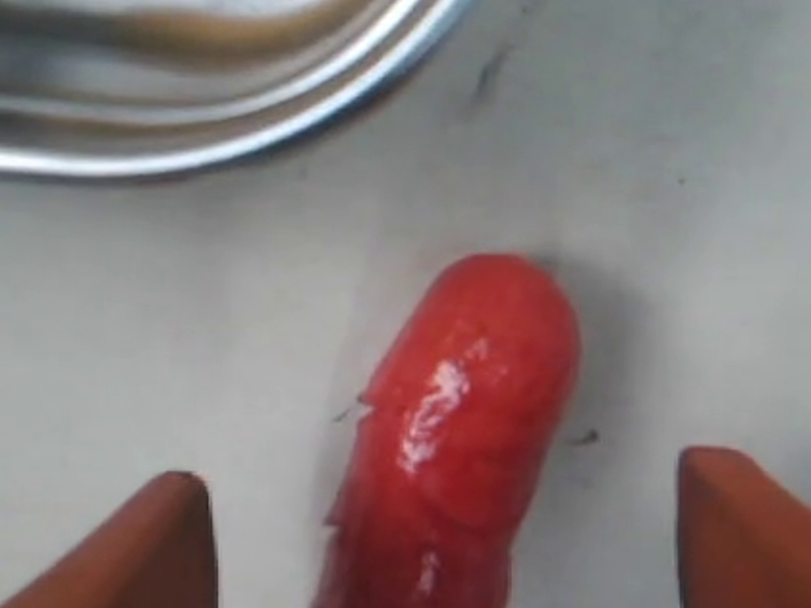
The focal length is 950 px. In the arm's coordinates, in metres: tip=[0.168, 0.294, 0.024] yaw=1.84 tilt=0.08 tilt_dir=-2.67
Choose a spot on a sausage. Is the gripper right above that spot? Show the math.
Sausage: pixel (447, 508)
Going straight down, the gripper lands at: (453, 515)
Gap right in the image ≈ -0.001 m
Gap up in the image ≈ 0.000 m
Image right, in the arm's axes = (cos(yaw), sin(yaw)) = (cos(1.84), sin(1.84)) = (-0.266, 0.964)
Image up, in the arm's axes = (-sin(yaw), cos(yaw)) = (-0.964, -0.266)
Move = gap right × image right + gap up × image up = -0.001 × (-0.266, 0.964) + 0.000 × (-0.964, -0.266) = (0.000, -0.001) m
Goal = tip + move = (0.168, 0.294) + (0.000, -0.001) = (0.168, 0.293) m
Length of the move = √(0.000² + (-0.001)²) = 0.001 m
Lined up (within 0.02 m)? 0.001 < 0.02, so yes
